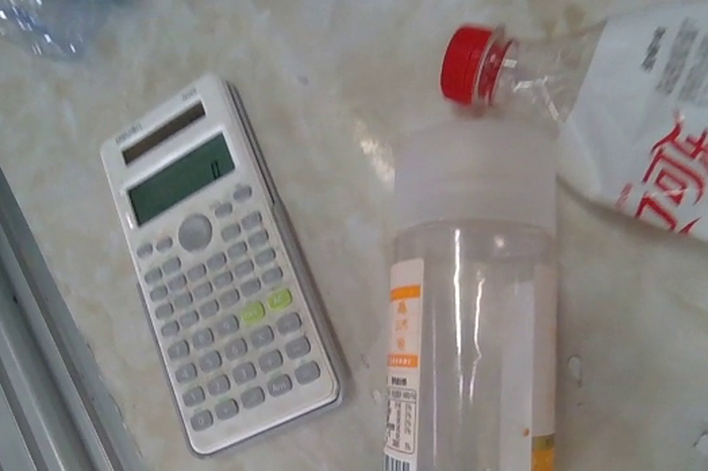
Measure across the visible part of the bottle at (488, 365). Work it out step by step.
Actual span ≈ 5.4 cm
Opposite edges: (388, 363), (554, 367)
Span in the image = sqrt((554 - 388)^2 + (367 - 363)^2) = 166 px
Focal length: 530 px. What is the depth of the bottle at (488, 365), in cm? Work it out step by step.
Depth = focal length * actual span / span in the image = 530 * 5.4 / 166 = 17.2 cm
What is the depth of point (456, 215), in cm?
17.5
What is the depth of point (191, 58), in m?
0.276
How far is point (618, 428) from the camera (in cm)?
19.8
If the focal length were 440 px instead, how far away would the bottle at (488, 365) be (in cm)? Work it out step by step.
Depth = focal length * actual span / span in the image = 440 * 5.4 / 166 = 14.3 cm
